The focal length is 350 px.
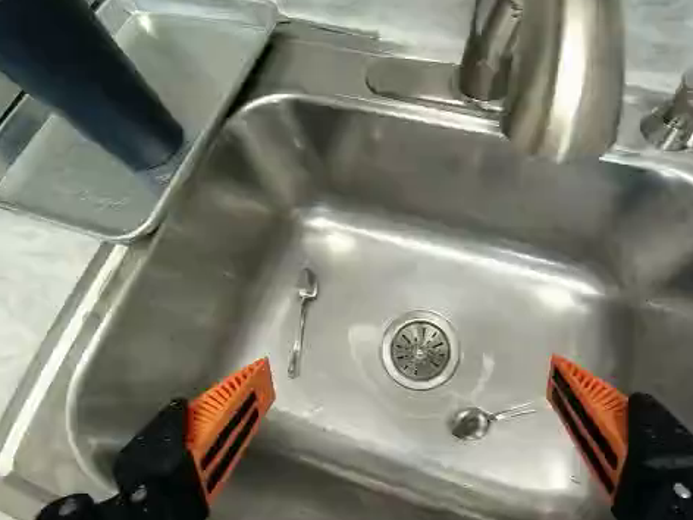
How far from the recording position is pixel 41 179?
431mm

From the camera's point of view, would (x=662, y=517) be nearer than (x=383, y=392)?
Yes

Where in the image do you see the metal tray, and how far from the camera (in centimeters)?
(196, 41), 48.5 centimeters

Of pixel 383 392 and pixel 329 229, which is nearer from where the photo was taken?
pixel 383 392

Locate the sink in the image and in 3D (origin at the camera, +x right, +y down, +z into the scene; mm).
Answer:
(526, 272), at (263, 17, 482)

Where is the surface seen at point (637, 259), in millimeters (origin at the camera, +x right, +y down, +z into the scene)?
(353, -3, 376)

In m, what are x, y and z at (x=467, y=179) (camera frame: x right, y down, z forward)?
(0.148, -0.099, 0.420)

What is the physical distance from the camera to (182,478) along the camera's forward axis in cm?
12.0

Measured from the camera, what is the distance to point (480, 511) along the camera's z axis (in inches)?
15.39

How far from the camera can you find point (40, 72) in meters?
0.30

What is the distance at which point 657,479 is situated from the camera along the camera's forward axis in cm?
8.9

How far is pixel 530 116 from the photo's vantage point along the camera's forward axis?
0.469ft

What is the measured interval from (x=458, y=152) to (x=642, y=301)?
299mm

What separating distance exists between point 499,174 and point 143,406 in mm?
457

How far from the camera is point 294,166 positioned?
506mm

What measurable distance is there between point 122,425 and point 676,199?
1.922 feet

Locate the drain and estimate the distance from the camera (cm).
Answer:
(422, 350), 48.3 cm

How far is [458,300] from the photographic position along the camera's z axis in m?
0.49

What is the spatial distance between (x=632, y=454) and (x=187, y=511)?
148 mm

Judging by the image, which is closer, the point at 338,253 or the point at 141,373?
the point at 141,373
